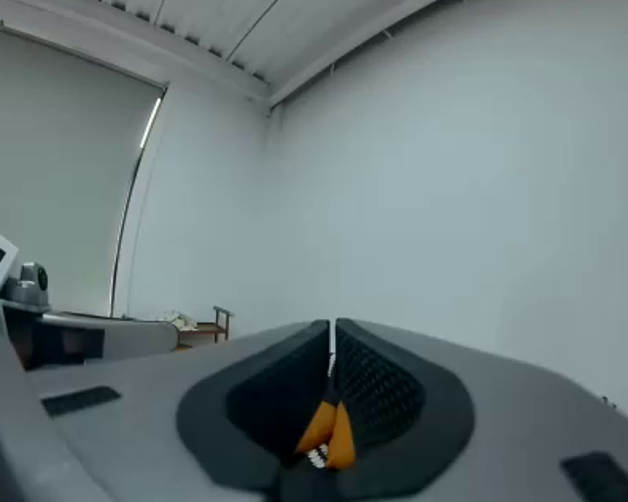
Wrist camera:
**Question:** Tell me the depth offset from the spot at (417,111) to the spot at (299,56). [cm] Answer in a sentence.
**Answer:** The difference in camera distance, the spot at (299,56) minus the spot at (417,111), is 55.3 cm.

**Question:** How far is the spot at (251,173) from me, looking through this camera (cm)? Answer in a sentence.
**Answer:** By my estimate, the spot at (251,173) is 207.7 cm from the camera.

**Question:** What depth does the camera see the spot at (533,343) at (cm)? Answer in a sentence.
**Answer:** The depth of the spot at (533,343) is 69.9 cm.

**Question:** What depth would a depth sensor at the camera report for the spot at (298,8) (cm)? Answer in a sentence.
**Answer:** The z-distance from the camera to the spot at (298,8) is 118.2 cm.

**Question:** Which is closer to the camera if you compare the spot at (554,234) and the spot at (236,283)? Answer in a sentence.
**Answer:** Between the spot at (236,283) and the spot at (554,234), the nearer to the camera turns out to be the spot at (554,234).

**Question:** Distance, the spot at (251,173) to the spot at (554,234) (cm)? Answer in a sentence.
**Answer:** The spot at (251,173) and the spot at (554,234) are 214.8 cm apart.

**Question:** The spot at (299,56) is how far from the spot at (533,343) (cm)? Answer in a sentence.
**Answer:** The distance of the spot at (533,343) from the spot at (299,56) is about 248.4 cm.

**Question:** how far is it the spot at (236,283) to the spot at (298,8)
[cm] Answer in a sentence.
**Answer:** From the spot at (236,283) to the spot at (298,8) it is 221.6 cm.

